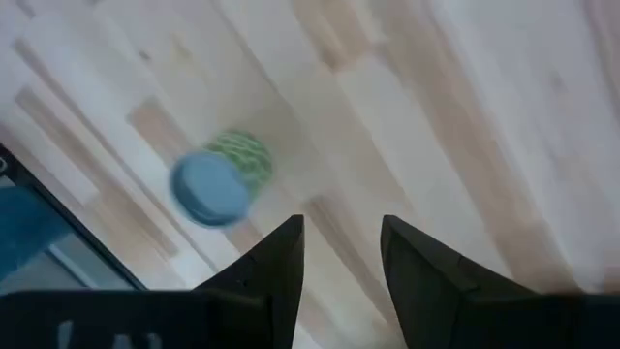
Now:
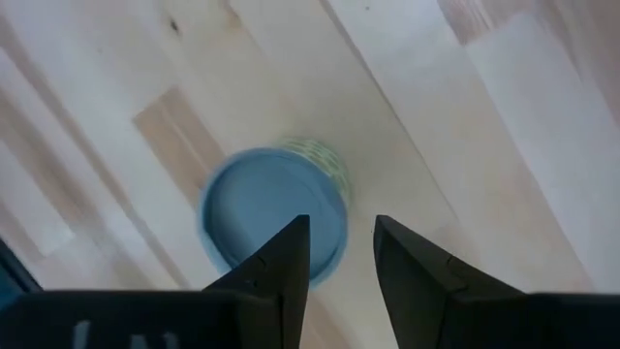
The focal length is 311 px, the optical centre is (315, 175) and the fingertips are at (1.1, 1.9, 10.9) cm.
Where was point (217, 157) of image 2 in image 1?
[184, 141]
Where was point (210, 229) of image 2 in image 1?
[177, 193]
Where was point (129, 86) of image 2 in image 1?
[120, 95]
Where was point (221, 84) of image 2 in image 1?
[181, 95]
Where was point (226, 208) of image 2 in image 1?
[186, 181]
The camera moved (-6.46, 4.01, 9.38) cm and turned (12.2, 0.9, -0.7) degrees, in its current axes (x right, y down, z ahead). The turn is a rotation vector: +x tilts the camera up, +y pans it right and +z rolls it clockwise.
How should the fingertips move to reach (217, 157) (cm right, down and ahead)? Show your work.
Match in image 1: (184, 141)
Lens distortion: small
Without the rotation = (184, 141) rotated by (-12.2, -0.9, 0.7) degrees = (178, 206)
Shift in y = 206 − 157 = 49 px
Pixels from centre = 206 − 175 = 31 px
Depth = (focal length × move down − pixels from centre × move ahead) ÷ shift = (311 × 4.01 − 31 × 9.38) ÷ 49 = (1247.11 − 290.78) ÷ 49 = 956.33 ÷ 49 = 19.5 cm
Right of the camera = (x − centre x) × depth ÷ focal length = (217 − 315) × 19.5 ÷ 311 = -6.1 cm
Down from the camera = (y − centre y) × depth ÷ focal length = (157 − 175) × 19.5 ÷ 311 = -1.1 cm
From the fingertips = (right, down, depth) − fingertips = (-6.1, -1.1, 19.5) − (1.1, 1.9, 10.9) = (-7.2, -3.0, 8.6) cm
Between the fingers? no
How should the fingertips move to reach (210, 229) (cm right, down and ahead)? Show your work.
Match in image 1: (177, 193)
Lens distortion: small
Without the rotation = (177, 193) rotated by (-12.2, -0.9, 0.7) degrees = (165, 260)
Shift in x = 165 − 210 = -45 px
Pixels from centre = 165 − 315 = -150 px
Depth = (focal length × move right − pixels from centre × move ahead) ÷ shift = (311 × (-6.46) − (-150) × 9.38) ÷ (-45) = (-2009.06 − (-1407)) ÷ (-45) = -602.06 ÷ (-45) = 13.4 cm
Right of the camera = (x − centre x) × depth ÷ focal length = (210 − 315) × 13.4 ÷ 311 = -4.5 cm
Down from the camera = (y − centre y) × depth ÷ focal length = (229 − 175) × 13.4 ÷ 311 = 2.3 cm
From the fingertips = (right, down, depth) − fingertips = (-4.5, 2.3, 13.4) − (1.1, 1.9, 10.9) = (-5.6, 0.4, 2.5) cm
Between the fingers? no
